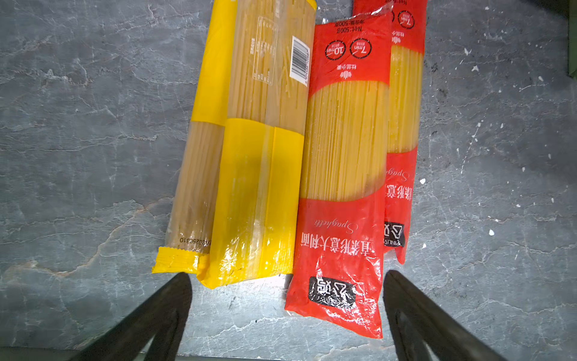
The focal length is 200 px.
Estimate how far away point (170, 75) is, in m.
0.212
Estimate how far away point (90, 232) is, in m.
0.189
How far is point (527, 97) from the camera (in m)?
0.282
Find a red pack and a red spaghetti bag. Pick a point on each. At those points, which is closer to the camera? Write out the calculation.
Red pack: at (413, 38), depth ~ 22.3 cm
Red spaghetti bag: at (335, 287), depth ~ 17.7 cm
Comparison: 17.7 < 22.3
Answer: red spaghetti bag
